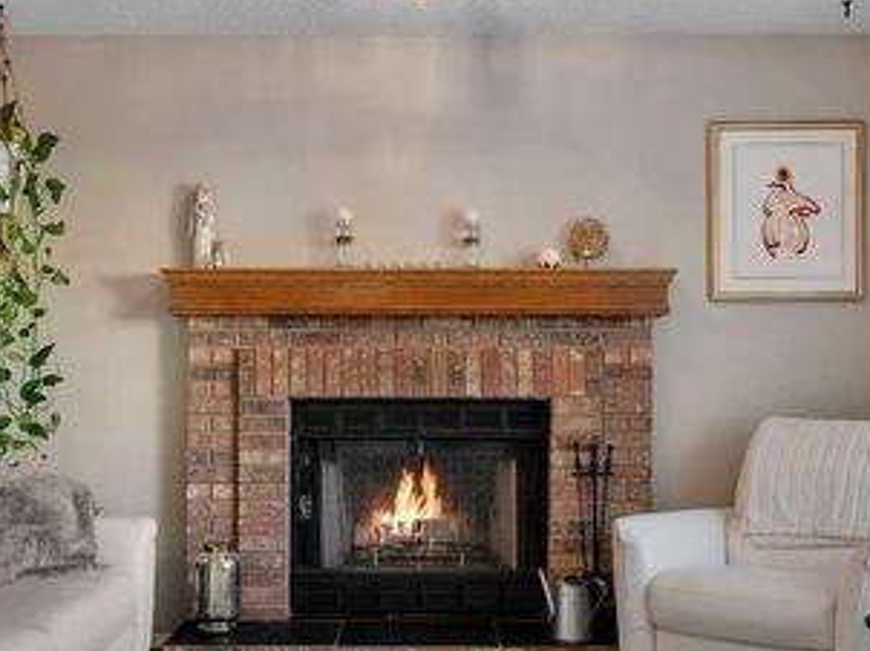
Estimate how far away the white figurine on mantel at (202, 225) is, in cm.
463.7
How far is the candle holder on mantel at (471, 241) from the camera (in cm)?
471.9
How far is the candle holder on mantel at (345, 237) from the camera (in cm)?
468.0
